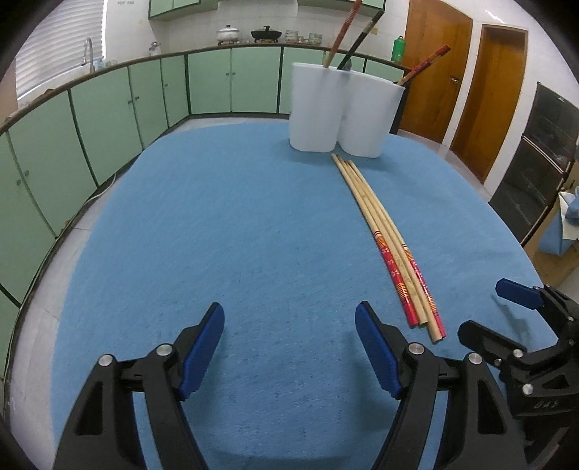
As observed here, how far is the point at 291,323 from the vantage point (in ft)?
0.42

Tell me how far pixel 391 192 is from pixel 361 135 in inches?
3.68

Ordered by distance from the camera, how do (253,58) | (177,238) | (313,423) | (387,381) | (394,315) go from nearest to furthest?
(387,381) < (313,423) < (394,315) < (177,238) < (253,58)

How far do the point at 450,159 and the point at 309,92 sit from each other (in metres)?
2.50

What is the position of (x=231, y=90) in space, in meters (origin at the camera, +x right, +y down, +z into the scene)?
(-0.536, -1.444, 1.640)

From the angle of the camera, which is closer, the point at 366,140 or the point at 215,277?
the point at 215,277

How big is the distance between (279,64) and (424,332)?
209.4 centimetres

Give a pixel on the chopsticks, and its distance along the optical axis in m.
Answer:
(383, 238), 0.177 m

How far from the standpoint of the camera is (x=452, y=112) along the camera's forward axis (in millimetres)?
1810

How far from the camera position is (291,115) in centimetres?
25.2

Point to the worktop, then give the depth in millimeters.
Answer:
(216, 235), 169 millimeters

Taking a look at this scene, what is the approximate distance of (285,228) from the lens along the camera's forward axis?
18.0 cm

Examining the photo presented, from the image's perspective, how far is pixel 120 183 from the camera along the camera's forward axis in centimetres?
21.4

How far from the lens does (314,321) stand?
0.427ft

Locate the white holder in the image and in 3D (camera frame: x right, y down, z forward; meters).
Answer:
[344,108], at (0.070, -0.175, 0.236)

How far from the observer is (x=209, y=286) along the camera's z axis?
5.48 inches

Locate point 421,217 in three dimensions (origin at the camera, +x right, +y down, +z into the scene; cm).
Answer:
(14.3, -3.1, 20.9)

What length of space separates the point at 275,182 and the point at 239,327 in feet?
0.50

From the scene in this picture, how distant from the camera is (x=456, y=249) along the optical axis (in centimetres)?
18.3

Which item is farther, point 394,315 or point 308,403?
point 394,315
